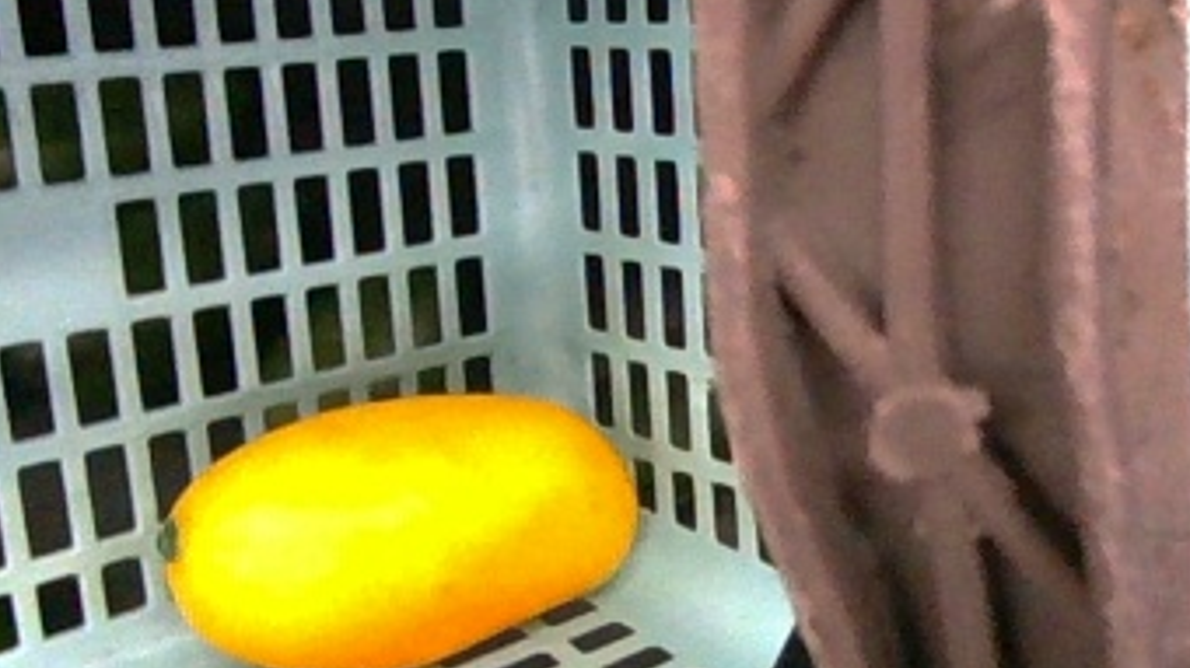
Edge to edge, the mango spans 6.0 centimeters.
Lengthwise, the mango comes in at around 10.3 centimeters.
